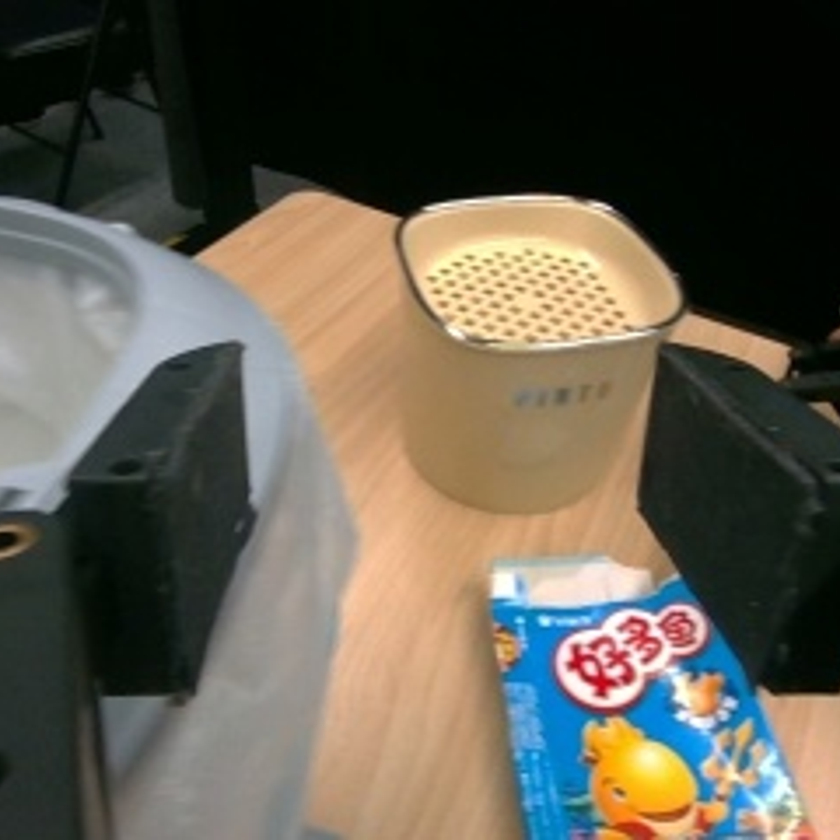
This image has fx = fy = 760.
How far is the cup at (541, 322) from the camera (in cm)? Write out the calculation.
Real span ~ 18.5 cm
Opposite edges: (539, 196), (545, 508)
Apparent span = sqrt((545 - 539)**2 + (508 - 196)**2) = 312 px
Distance from the camera = focal length * real span / apparent span = 760 * 18.5 / 312 = 45.1 cm
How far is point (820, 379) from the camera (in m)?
0.45
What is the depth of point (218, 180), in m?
1.59
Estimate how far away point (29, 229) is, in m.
0.19
